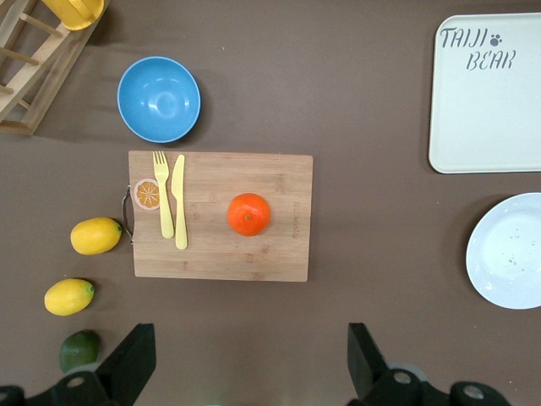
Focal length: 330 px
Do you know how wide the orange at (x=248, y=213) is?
7.1 cm

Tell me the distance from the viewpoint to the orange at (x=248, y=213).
54.4 cm

